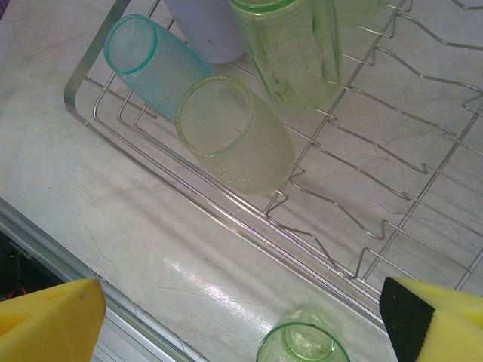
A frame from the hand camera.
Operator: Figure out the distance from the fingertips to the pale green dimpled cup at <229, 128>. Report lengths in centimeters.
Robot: 12.3
